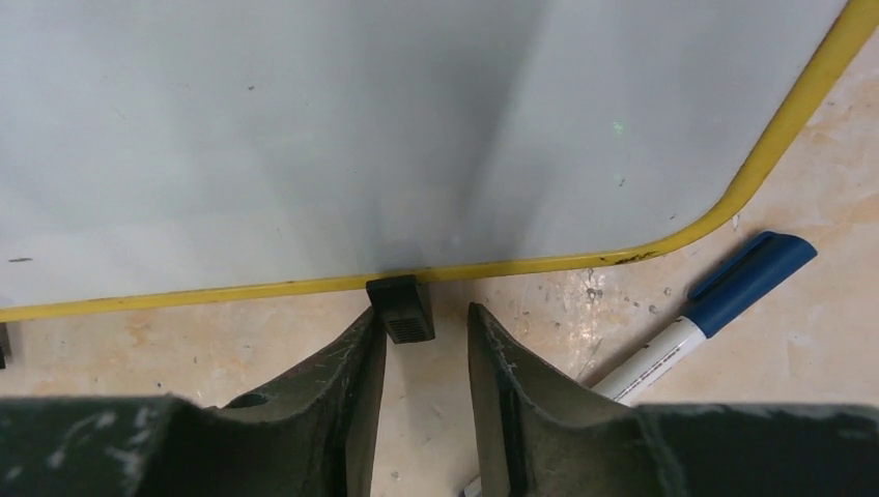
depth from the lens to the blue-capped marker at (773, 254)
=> It's 13.7 cm away.
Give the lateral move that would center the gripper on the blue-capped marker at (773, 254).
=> That's 10.7 cm right.
